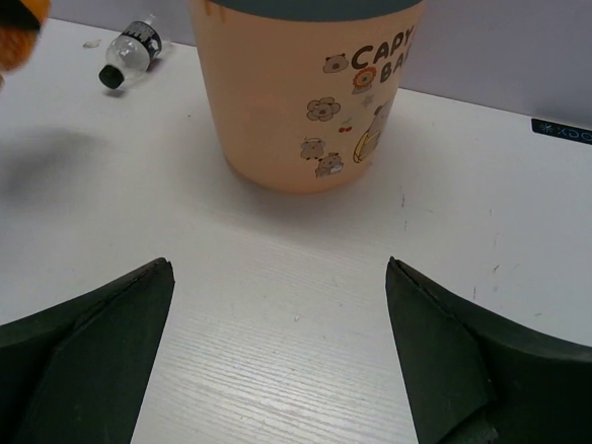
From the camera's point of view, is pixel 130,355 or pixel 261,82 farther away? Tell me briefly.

Looks like pixel 261,82.

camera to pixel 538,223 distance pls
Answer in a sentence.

That's 46.6 cm.

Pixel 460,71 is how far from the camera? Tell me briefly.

Around 57.0 cm.

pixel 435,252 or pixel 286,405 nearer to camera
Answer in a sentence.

Pixel 286,405 sits closer.

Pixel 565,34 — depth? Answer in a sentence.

The camera is 49.7 cm from pixel 565,34.

